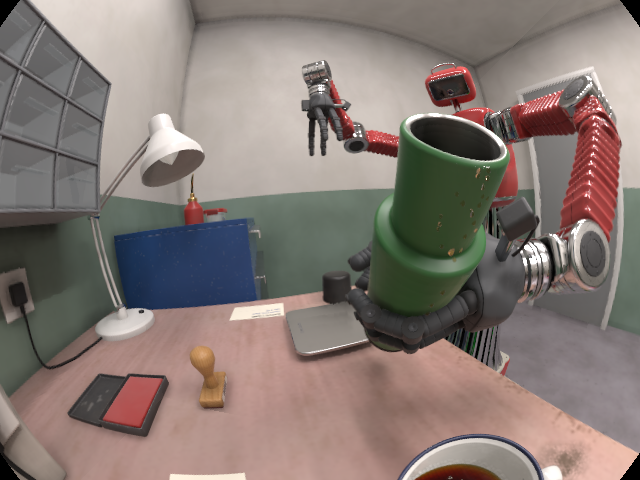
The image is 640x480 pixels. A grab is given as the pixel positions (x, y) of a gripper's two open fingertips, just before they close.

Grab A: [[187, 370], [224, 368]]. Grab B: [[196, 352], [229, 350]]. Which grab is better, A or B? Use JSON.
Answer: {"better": "A", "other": "misses"}

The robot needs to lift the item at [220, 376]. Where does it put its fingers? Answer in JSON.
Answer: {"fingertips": [[187, 368], [226, 366]]}

